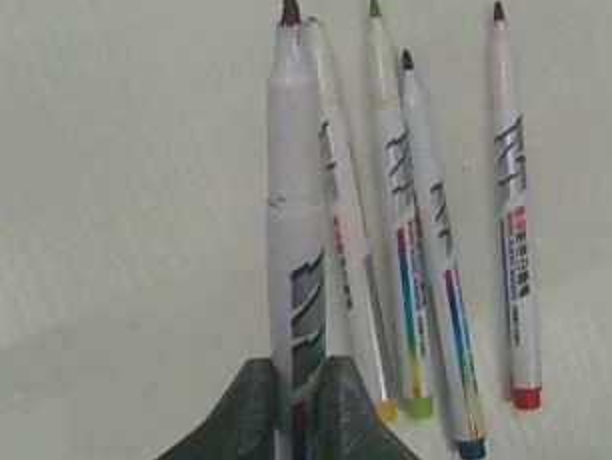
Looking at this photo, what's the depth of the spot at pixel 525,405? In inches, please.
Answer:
10.1 in.
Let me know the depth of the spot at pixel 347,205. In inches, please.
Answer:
9.6 in.
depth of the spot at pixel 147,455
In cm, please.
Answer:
24.1 cm.
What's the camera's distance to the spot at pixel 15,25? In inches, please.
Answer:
9.1 in.
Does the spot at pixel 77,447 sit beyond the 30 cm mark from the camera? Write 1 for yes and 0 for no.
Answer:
0
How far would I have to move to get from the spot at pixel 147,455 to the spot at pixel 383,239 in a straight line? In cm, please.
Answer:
10.0 cm.
